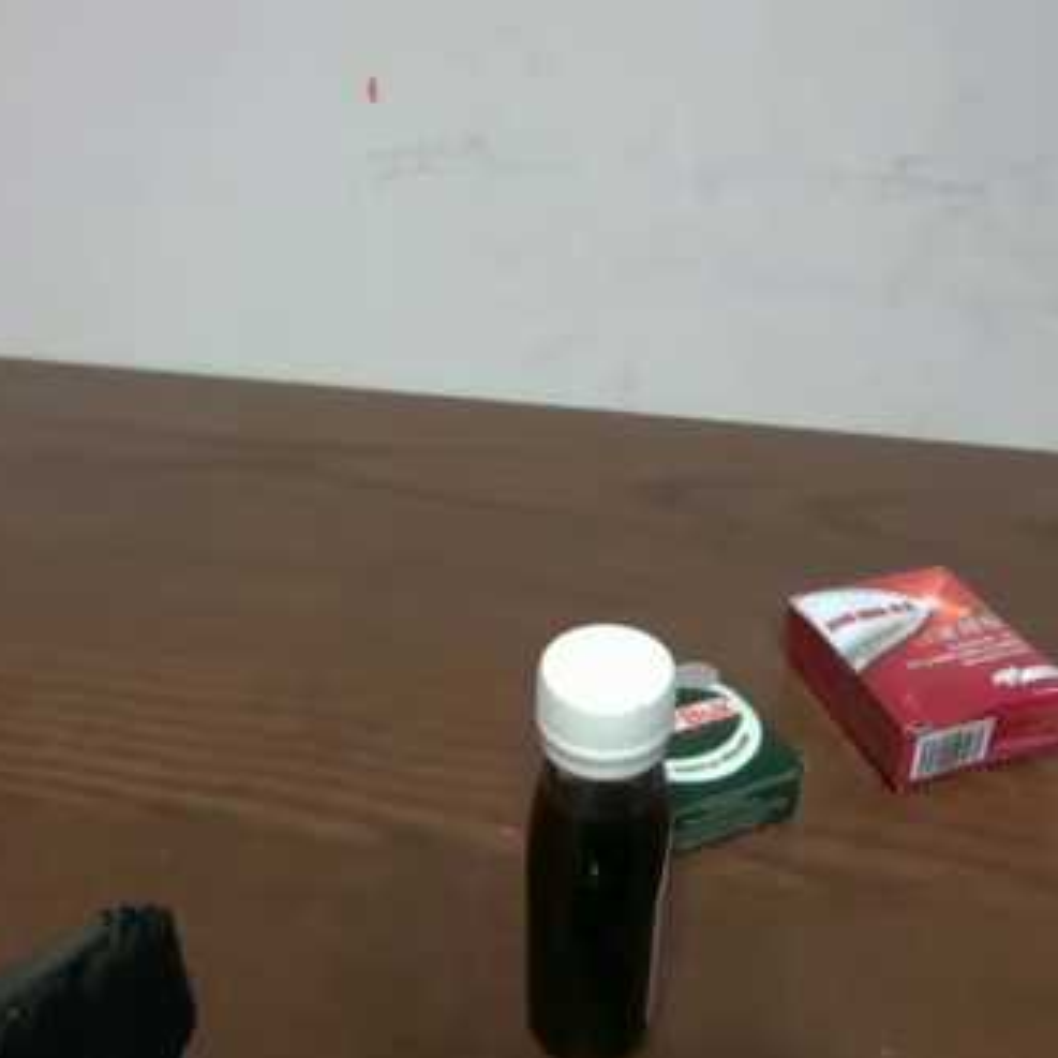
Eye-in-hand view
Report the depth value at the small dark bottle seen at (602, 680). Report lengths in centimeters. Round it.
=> The depth is 21cm.
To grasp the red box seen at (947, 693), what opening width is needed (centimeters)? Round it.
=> I'd say 8cm.
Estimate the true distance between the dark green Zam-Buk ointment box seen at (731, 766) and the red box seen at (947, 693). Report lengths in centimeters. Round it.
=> It comes to 8cm.
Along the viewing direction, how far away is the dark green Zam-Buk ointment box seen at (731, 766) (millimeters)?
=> 323mm or so.
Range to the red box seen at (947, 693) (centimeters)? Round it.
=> About 35cm.
